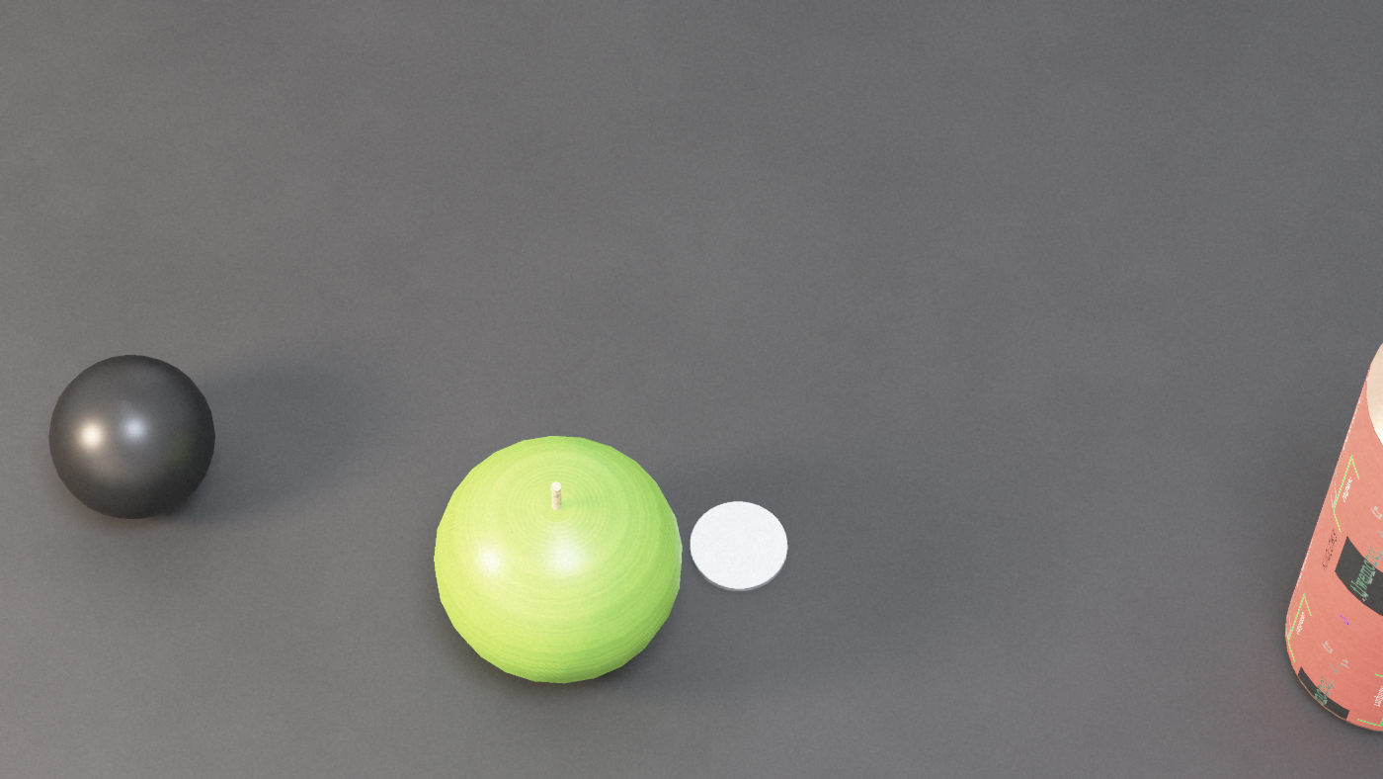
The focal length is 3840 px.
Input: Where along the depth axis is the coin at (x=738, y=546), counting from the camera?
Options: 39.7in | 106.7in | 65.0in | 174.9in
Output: 39.7in
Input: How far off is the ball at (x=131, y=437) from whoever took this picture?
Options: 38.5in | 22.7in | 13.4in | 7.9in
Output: 38.5in
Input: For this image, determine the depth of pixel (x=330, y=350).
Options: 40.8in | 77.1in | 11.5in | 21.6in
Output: 40.8in
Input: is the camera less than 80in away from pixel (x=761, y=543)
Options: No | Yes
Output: Yes
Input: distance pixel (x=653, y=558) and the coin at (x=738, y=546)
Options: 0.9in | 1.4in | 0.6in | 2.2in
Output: 2.2in
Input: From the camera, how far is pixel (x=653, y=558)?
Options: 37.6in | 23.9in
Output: 37.6in
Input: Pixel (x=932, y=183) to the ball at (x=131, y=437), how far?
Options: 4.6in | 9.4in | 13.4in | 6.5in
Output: 9.4in
